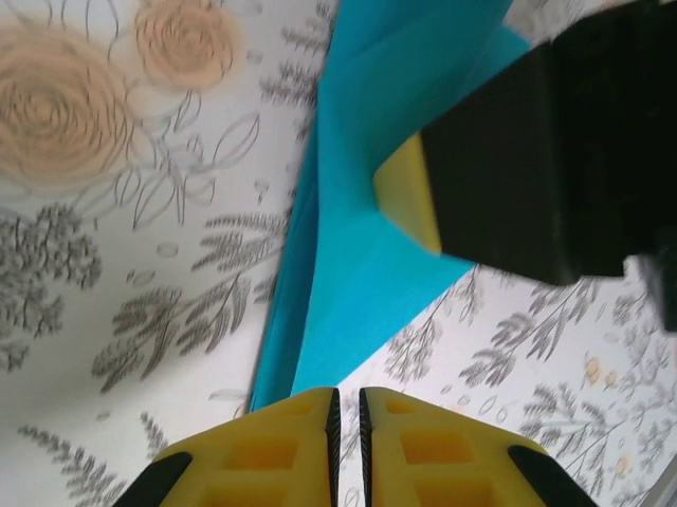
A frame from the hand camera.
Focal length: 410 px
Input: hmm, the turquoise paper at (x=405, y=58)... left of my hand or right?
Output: Right.
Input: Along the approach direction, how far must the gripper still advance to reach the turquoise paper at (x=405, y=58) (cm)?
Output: Approx. 10.1 cm.
